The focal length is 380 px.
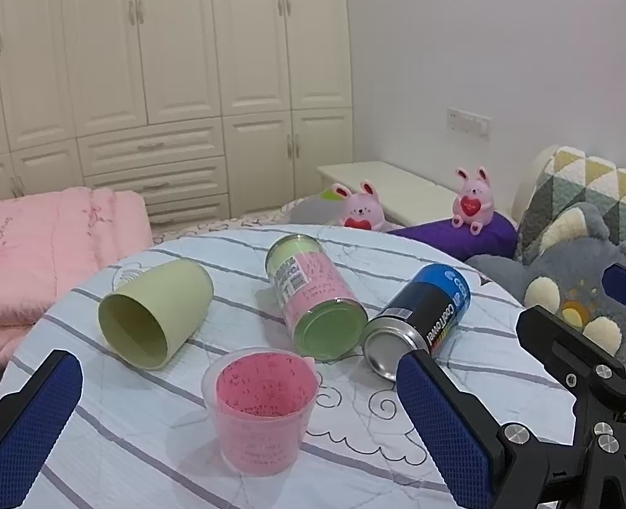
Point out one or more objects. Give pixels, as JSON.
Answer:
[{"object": "upright pink cup", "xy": [260, 417]}]

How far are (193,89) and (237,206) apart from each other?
71.4 centimetres

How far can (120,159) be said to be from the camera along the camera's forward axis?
5.778ft

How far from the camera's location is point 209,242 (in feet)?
1.74

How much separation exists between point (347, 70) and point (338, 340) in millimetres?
2111

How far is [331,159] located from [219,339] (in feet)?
6.71

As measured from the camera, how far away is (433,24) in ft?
4.46

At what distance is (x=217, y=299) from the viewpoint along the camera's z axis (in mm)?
405

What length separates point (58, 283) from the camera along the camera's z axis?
73.9 centimetres

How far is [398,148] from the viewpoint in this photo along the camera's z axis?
1874 mm

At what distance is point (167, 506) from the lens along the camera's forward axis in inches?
7.36

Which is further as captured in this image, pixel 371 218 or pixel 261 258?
pixel 371 218

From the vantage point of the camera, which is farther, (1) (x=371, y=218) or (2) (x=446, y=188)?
(2) (x=446, y=188)

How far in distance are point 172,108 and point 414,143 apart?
1.23m

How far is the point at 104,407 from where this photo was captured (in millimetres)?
254

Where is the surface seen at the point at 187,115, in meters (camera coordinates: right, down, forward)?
(-0.635, -0.733, 1.823)

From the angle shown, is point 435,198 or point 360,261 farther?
point 435,198

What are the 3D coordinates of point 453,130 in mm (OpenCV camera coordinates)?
(603, -500, 1464)
